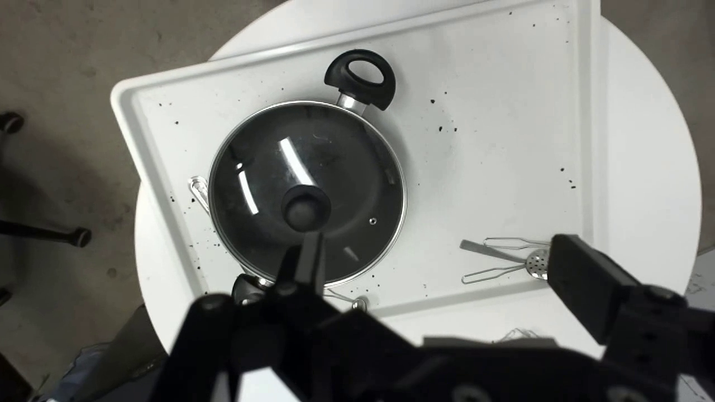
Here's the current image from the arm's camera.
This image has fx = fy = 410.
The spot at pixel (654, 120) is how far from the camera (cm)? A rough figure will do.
59 cm or so.
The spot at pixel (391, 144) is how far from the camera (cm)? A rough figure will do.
59 cm or so.
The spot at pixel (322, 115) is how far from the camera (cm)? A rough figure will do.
54 cm or so.
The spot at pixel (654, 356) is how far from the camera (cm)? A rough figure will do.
9 cm or so.
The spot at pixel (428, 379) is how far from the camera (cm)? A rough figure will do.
8 cm or so.
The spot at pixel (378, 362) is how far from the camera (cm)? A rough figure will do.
8 cm or so.
